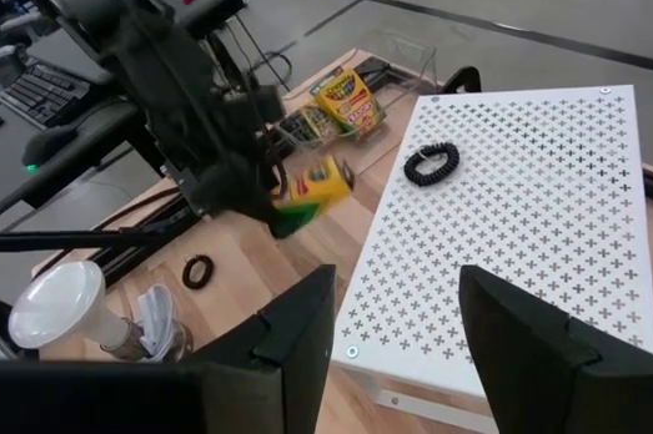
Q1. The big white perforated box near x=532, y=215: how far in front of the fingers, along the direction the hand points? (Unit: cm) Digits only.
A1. 21.8

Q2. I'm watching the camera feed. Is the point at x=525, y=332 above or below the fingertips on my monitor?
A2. below

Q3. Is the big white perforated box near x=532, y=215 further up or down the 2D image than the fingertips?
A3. up

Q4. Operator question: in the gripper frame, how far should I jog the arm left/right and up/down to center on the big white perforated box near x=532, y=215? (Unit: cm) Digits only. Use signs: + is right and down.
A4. [13.2, 6.5]

